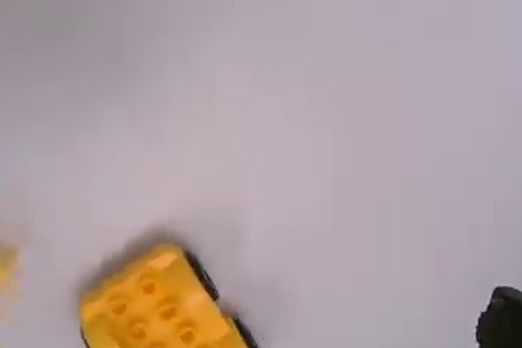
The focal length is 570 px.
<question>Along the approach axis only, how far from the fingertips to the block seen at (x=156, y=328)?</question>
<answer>112 millimeters from the fingertips.</answer>
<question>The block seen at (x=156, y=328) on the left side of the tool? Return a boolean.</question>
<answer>true</answer>
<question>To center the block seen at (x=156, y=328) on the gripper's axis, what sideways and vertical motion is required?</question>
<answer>You'd move 22 millimeters to the left and 123 millimeters down.</answer>
